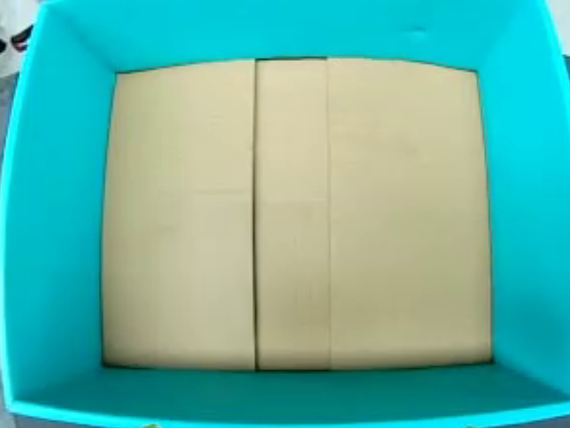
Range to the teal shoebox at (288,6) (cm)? About 29.1 centimeters from the camera.
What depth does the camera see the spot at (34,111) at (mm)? It's roughly 250 millimeters from the lens.
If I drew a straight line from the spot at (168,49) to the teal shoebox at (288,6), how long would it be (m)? Best guess: 0.121 meters.
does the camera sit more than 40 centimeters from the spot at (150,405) no
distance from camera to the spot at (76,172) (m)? About 0.313 meters.
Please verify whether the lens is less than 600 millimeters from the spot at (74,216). yes
